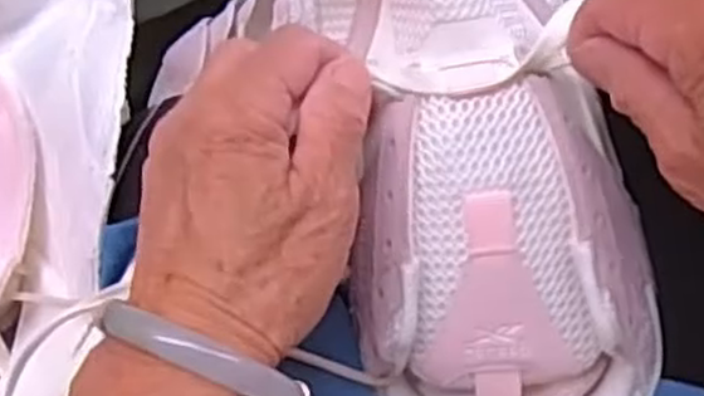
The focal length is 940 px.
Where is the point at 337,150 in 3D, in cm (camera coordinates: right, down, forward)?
(-0.4, -1.4, 28.0)

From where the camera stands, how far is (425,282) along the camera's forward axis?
0.313 m

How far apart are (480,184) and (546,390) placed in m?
0.086

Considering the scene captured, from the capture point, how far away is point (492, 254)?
0.311m

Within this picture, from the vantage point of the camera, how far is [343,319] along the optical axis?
34.1 cm

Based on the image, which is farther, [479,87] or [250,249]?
[479,87]

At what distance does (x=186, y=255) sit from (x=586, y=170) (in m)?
0.134

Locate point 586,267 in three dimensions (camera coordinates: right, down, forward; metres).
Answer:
(0.075, 0.022, 0.302)

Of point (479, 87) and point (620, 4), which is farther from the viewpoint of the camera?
point (479, 87)

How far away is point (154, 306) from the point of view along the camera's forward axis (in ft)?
0.862

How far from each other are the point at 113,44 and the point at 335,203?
0.133m

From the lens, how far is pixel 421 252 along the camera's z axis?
0.311 m

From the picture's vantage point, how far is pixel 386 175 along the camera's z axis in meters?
0.317

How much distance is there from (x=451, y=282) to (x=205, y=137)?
9.8cm

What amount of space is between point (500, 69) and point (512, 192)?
4.1cm

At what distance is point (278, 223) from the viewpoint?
0.263 metres

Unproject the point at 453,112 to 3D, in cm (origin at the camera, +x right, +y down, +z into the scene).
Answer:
(3.3, -2.8, 30.8)

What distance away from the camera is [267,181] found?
264mm

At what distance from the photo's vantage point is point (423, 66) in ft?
1.012

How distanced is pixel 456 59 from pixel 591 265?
3.12 inches

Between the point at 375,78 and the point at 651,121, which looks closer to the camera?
the point at 651,121
